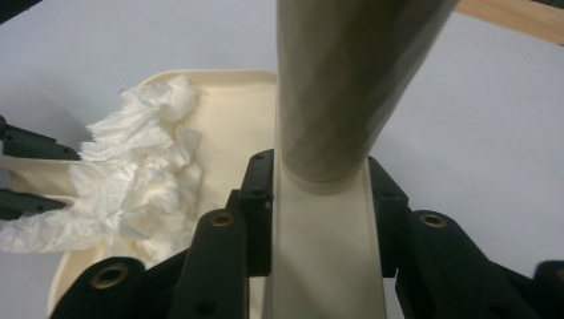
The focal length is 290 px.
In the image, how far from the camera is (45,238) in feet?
0.526

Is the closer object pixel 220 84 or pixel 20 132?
pixel 20 132

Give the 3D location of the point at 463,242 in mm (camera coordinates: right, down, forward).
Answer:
(40, 18, 63)

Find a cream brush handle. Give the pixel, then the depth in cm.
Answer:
(326, 233), 7.5 cm

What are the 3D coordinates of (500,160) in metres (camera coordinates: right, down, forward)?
(0.172, 0.001, 0.225)

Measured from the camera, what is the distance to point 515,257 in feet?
0.624

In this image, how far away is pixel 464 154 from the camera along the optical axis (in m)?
0.228

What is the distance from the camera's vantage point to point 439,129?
240 mm

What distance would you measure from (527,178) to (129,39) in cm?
39.1

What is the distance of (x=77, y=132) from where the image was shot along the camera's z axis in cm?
25.4

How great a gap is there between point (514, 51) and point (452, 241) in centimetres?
31.2

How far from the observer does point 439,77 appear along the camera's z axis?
0.878 ft

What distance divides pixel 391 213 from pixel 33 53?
0.394m

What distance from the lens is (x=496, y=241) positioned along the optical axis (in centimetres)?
19.6

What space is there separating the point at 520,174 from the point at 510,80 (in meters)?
0.099

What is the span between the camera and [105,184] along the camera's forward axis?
16.3cm

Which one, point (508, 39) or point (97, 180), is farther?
point (508, 39)

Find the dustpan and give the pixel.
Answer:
(240, 113)

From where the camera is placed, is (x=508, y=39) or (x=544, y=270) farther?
(x=508, y=39)
